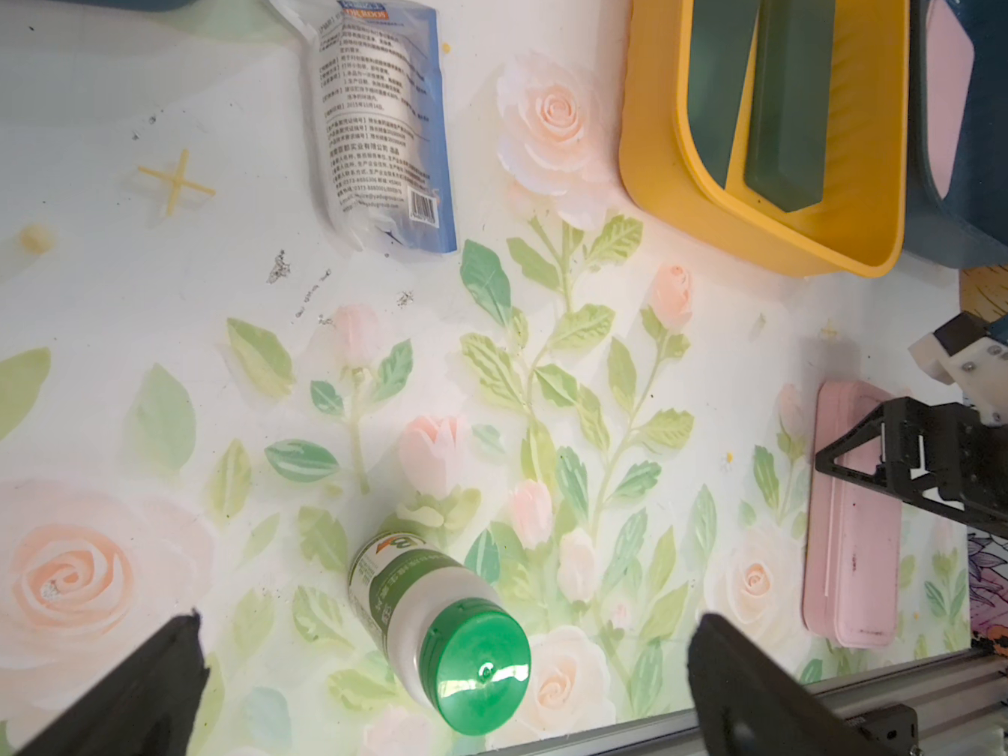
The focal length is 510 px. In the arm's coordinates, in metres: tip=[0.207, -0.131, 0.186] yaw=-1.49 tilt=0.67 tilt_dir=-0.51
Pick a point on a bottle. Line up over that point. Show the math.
Bottle: pixel (450, 639)
Spot straight below the gripper: (310, 489)
Error right in the picture ≈ 0.033 m
Error up in the picture ≈ -0.035 m
Picture right, in the arm's axes = (cos(yaw), sin(yaw)) = (cos(-1.49), sin(-1.49)) = (0.081, -0.997)
Picture up, in the arm's axes = (-sin(yaw), cos(yaw)) = (0.997, 0.081)
Move = error right × picture right + error up × picture up = 0.033 × (0.081, -0.997) + (-0.035) × (0.997, 0.081) = (-0.032, -0.036) m
New position = tip + move = (0.207, -0.131) + (-0.032, -0.036) = (0.175, -0.167) m
Length of the move = √((-0.032)² + (-0.036)²) = 0.048 m
Already lined up (within 0.02 m)? 0.048 ≥ 0.02, so no
